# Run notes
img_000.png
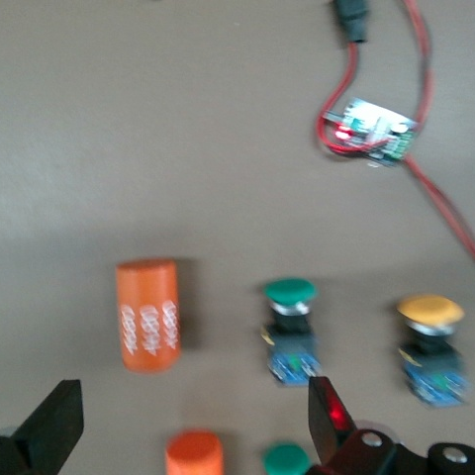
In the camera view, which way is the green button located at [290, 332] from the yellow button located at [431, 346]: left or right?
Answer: Left.
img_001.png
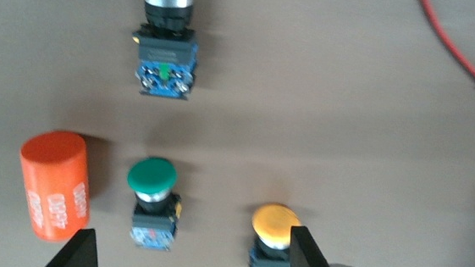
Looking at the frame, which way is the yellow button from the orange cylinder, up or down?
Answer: Down.
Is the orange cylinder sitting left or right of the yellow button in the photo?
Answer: Left.
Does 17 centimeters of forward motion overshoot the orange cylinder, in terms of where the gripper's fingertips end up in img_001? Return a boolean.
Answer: True
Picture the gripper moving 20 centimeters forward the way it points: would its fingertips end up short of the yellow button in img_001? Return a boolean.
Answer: False
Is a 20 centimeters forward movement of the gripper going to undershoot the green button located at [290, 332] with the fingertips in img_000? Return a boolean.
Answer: False
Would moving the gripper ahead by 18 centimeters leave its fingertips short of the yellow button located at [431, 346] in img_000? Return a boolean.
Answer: False
